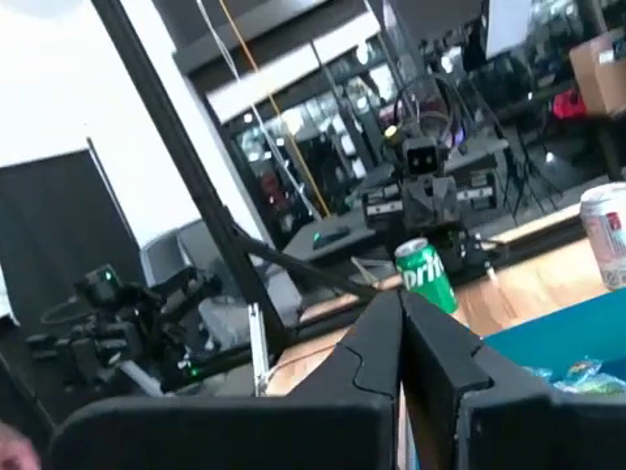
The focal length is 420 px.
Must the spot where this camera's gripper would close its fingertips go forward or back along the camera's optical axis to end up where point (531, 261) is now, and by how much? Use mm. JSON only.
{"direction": "forward", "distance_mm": 572}

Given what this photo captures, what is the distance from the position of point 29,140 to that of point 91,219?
1.563 feet

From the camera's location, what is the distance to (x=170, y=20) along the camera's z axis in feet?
12.226

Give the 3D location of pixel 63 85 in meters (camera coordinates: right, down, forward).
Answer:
(-1.384, -0.835, 2.526)

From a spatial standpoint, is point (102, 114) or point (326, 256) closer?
point (326, 256)

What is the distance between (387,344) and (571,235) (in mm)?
737

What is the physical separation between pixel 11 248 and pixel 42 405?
2.341 ft

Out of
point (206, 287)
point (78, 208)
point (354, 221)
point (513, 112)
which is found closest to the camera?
point (206, 287)

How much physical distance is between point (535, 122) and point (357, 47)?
163.7 cm

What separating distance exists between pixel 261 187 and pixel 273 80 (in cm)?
96.1

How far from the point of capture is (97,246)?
2.376 m

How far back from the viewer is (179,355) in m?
0.915

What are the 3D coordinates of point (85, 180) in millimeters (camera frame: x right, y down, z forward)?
(-1220, -293, 2437)

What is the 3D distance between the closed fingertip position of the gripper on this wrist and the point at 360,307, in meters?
0.721

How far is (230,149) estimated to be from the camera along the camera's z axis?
12.884 feet

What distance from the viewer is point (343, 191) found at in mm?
3880

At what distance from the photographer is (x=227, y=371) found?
874mm

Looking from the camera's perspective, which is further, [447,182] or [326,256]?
[326,256]

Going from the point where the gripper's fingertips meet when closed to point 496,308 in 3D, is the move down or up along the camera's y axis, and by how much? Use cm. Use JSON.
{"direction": "down", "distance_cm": 9.0}

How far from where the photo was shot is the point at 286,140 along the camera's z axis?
3894mm

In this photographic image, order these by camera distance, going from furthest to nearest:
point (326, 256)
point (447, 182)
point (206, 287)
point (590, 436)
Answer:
point (326, 256)
point (206, 287)
point (447, 182)
point (590, 436)

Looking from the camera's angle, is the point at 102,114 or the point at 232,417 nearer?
the point at 232,417

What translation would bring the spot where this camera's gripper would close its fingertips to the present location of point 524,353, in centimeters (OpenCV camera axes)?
(19.2, 10.2, 30.0)

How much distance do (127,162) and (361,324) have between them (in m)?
2.871

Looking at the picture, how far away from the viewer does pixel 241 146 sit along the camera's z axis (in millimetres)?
3992

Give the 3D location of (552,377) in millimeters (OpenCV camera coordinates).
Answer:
(239, 143, 396)

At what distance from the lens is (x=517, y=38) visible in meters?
3.090
